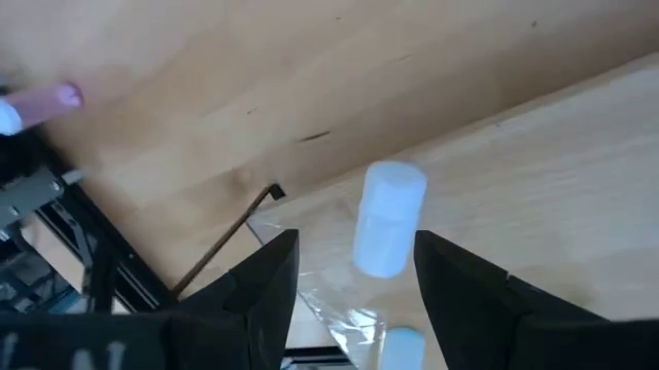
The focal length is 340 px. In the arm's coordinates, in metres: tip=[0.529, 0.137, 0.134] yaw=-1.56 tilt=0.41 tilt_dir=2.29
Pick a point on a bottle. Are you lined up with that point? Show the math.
Bottle: at (388, 218)
Going straight down, the gripper lands at: (410, 100)
Offset right in the picture ≈ 0.003 m
Offset up in the picture ≈ -0.039 m
Picture right, in the arm's axes = (cos(yaw), sin(yaw)) = (cos(-1.56), sin(-1.56)) = (0.011, -1.000)
Picture up, in the arm's axes = (-sin(yaw), cos(yaw)) = (1.000, 0.011)
Move = offset right * picture right + offset up * picture up = 0.003 * (0.011, -1.000) + (-0.039) * (1.000, 0.011) = (-0.039, -0.003) m
New position = tip + move = (0.529, 0.137) + (-0.039, -0.003) = (0.490, 0.134) m
Distance to move = sqrt((-0.039)^2 + (-0.003)^2) = 0.039 m
Lined up (within 0.02 m)? 0.039 >= 0.02, so no
